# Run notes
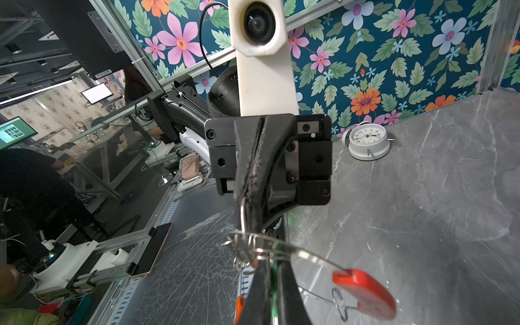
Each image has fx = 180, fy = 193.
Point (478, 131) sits 47.8 cm from the camera.
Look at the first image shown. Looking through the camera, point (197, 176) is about 80.8 cm away.
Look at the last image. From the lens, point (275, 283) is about 6.7 cm away.
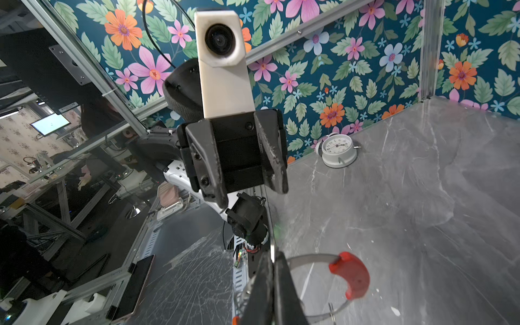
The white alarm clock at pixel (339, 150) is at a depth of 60.8 cm.
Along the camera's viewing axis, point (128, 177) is 112.6 cm out.
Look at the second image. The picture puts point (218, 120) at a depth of 15.7 cm.
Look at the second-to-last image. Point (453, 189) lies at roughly 39.9 cm from the camera.
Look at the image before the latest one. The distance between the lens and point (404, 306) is 29.7 cm.
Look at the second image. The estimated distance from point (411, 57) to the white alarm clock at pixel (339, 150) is 44.3 cm.
